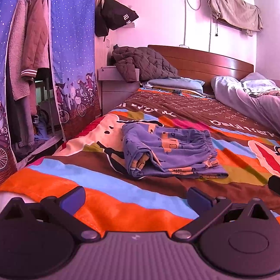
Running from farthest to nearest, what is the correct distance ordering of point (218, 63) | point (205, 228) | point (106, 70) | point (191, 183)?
point (218, 63), point (106, 70), point (191, 183), point (205, 228)

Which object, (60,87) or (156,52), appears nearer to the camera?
(60,87)

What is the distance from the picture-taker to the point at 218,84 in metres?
1.443

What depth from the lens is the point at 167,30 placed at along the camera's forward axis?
1.744m

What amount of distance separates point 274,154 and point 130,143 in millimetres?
532

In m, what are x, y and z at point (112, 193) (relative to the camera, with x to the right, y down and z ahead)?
(-0.037, 0.071, 0.204)

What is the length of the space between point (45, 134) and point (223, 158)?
1071mm

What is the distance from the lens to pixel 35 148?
840 mm

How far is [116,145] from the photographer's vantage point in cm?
36.8

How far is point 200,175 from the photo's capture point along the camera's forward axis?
11.01 inches

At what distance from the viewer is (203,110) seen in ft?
2.992

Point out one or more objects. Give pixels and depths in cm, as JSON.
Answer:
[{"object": "striped bedspread", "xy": [113, 206], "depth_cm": 17.3}, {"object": "brown quilted jacket", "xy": [145, 62], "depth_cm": 148.6}, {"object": "blue curtained wardrobe", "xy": [70, 54], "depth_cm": 90.1}, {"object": "wooden headboard", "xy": [210, 60], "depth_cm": 174.0}]

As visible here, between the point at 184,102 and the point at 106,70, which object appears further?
the point at 106,70

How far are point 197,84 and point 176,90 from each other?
11.49 inches

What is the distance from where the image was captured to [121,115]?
0.595 metres

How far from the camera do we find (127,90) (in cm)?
158.2

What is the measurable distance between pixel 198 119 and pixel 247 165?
40.4 cm

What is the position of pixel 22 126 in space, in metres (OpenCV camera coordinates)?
(-0.644, -0.085, 0.715)
